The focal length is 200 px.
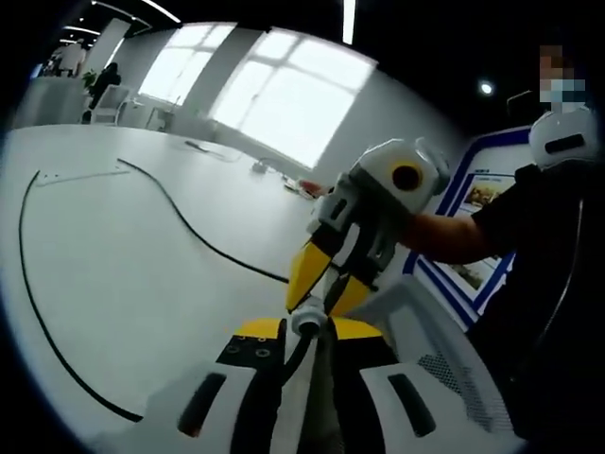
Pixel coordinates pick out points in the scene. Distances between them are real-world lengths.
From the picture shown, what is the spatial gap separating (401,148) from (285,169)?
2.381m

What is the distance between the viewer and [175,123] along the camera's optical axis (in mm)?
2421

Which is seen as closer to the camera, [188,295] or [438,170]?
[438,170]

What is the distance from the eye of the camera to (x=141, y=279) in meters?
0.183

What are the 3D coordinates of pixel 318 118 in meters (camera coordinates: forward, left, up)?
(2.214, -0.149, 1.362)

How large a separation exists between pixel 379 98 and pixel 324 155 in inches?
42.12

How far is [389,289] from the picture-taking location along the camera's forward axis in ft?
0.917

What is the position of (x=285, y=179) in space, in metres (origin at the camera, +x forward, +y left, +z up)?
(1.646, 0.177, 0.417)

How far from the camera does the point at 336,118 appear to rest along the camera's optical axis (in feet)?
7.151

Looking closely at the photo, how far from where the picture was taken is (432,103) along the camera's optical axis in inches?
74.34

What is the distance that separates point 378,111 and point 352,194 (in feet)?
8.233

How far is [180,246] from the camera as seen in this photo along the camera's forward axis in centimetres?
28.3

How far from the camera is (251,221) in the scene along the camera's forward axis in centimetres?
53.4

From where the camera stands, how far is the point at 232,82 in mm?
2239

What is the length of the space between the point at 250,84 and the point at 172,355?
307.6 cm

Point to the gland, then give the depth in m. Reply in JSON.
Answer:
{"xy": [307, 324], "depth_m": 0.112}

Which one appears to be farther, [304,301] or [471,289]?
[471,289]

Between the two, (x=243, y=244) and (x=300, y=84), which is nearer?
(x=243, y=244)
